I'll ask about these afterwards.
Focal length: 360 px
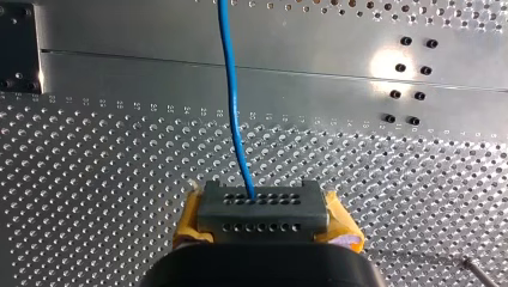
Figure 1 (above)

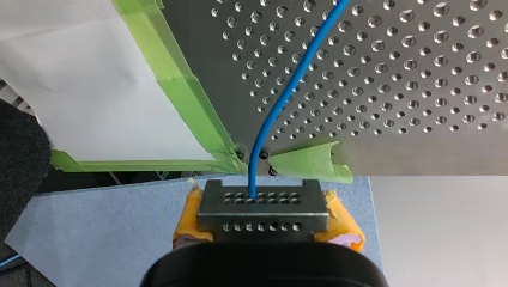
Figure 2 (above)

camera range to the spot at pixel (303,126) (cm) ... 34.5
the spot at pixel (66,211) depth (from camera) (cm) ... 55.1
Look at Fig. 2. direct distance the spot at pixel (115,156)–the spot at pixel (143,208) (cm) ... 8.2
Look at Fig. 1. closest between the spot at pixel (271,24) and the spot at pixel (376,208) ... spot at pixel (271,24)
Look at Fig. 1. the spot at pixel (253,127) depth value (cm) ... 44.4
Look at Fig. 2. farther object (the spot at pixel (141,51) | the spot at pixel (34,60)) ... spot at pixel (34,60)
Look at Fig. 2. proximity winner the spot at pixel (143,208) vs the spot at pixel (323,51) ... spot at pixel (323,51)
